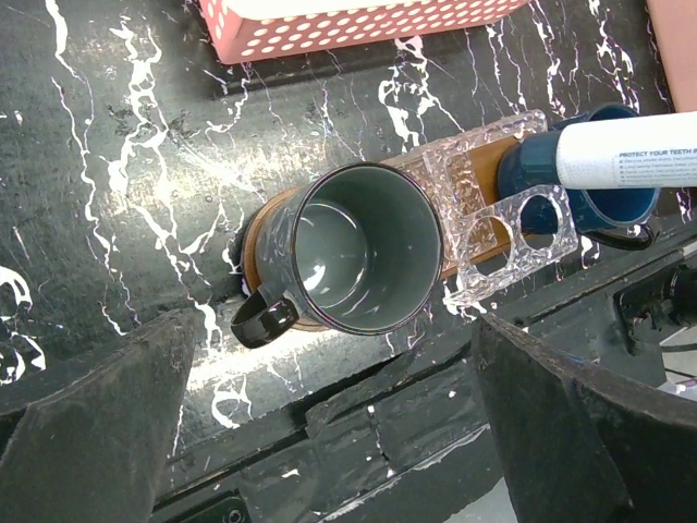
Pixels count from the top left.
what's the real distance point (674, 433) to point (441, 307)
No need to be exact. roughly 0.34 meters
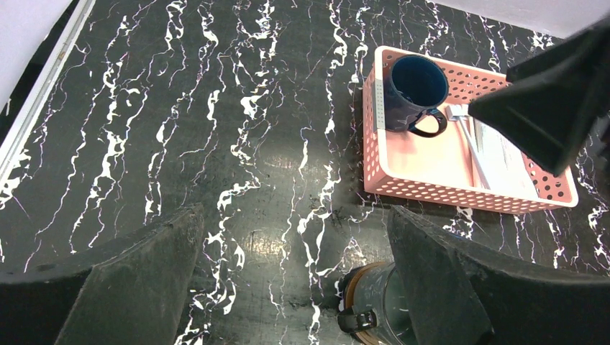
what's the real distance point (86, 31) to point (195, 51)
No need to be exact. roughly 0.15 meters
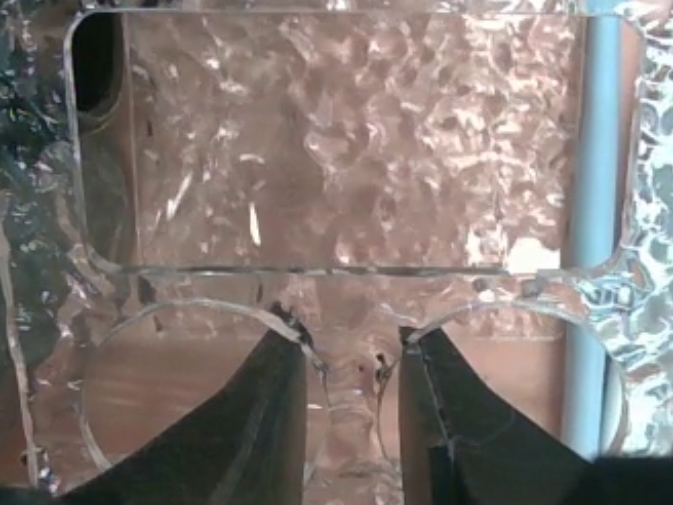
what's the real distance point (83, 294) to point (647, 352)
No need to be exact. roughly 0.08 meters
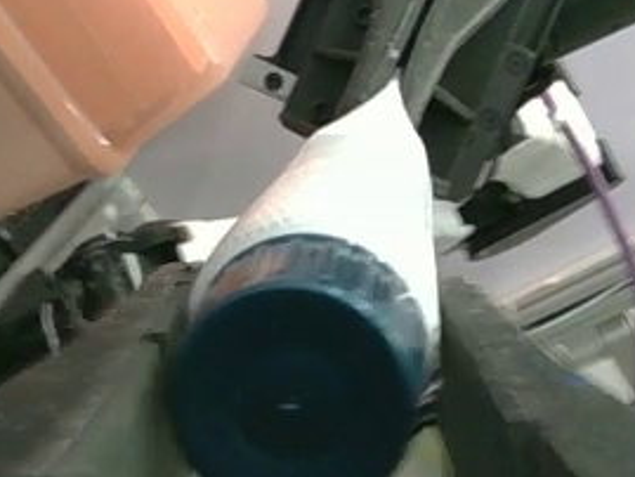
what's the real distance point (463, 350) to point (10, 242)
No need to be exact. roughly 0.65 meters
